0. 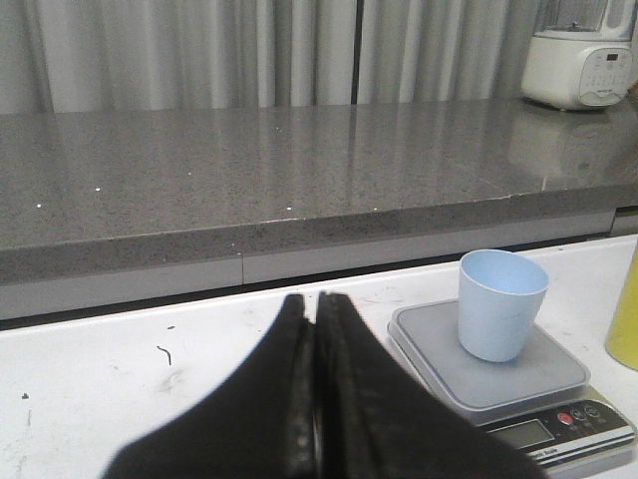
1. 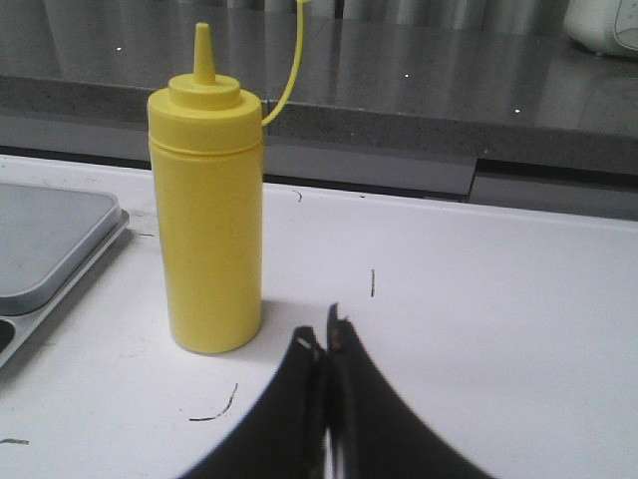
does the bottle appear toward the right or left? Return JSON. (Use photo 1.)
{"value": "left"}
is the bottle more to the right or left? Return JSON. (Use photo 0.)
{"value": "right"}
